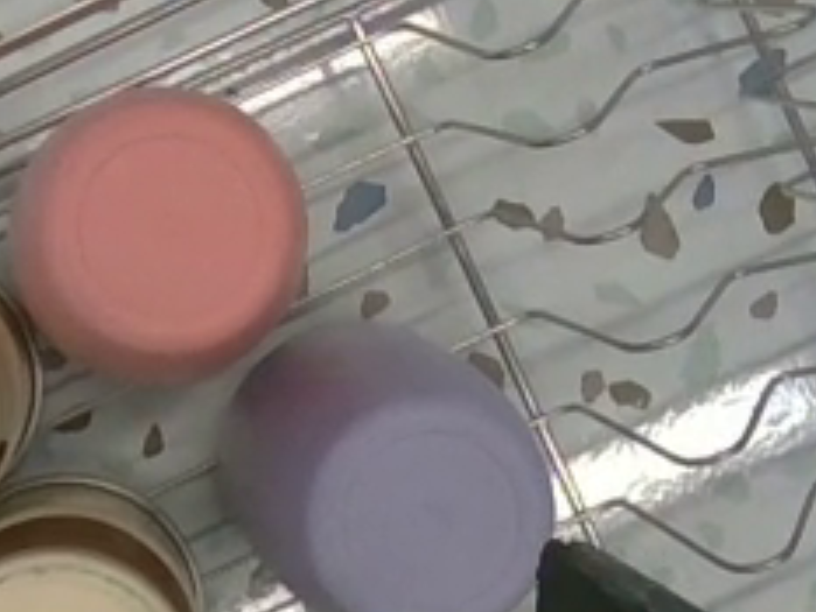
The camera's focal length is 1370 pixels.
1. After a 180-degree roll of the camera about its lens axis, is the lavender cup located at (390, 480) pictured to the left or right of the red-pink cup located at (159, 229)?
left
2. If the lavender cup located at (390, 480) were moved slightly rightward in the frame, would it get farther from the red-pink cup located at (159, 229) in the image?
yes
